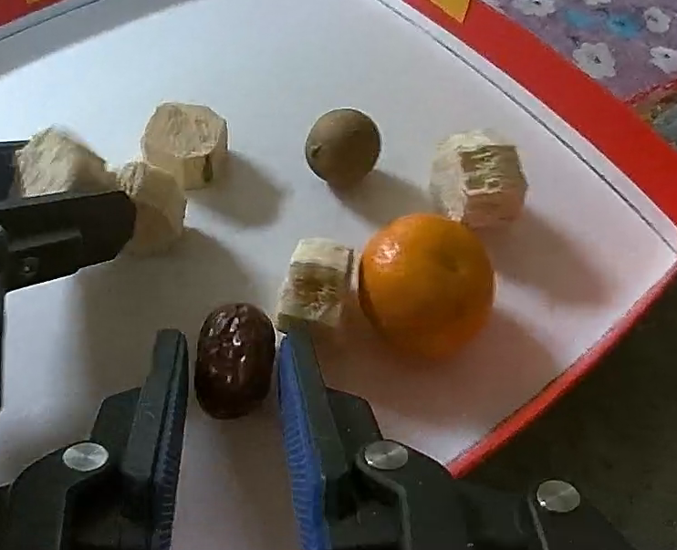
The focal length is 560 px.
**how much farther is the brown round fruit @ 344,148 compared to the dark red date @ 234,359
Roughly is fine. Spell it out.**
four centimetres

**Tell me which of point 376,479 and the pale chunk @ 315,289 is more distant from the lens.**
the pale chunk @ 315,289

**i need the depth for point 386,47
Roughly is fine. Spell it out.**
twenty-one centimetres

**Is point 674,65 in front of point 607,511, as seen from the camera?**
no

